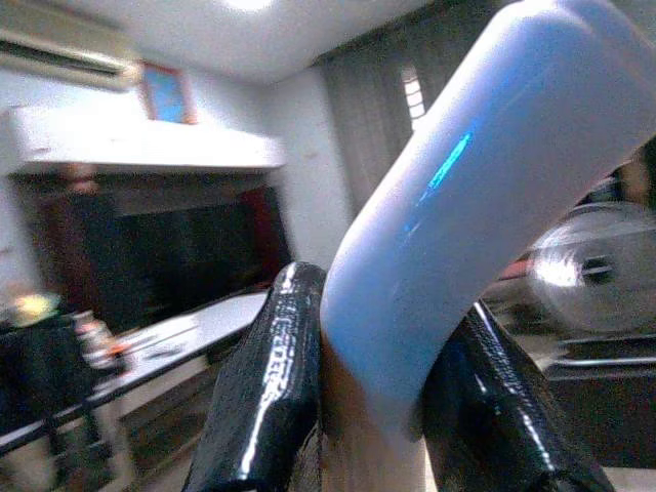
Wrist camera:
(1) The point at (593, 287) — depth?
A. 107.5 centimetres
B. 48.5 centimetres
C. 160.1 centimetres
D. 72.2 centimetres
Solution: A
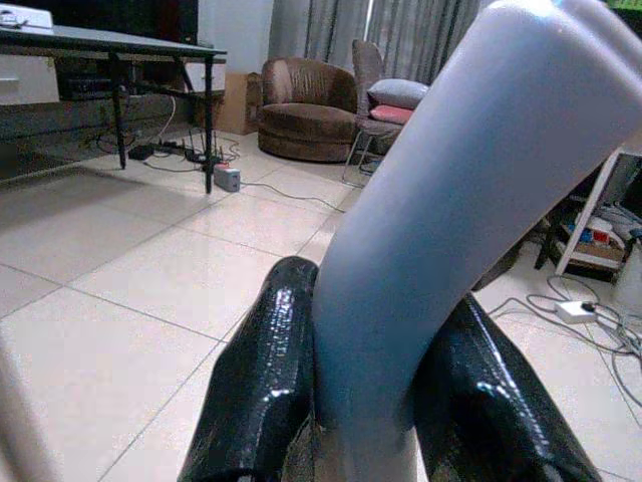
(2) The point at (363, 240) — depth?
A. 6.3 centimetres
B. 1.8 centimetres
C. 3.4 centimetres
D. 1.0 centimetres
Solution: A
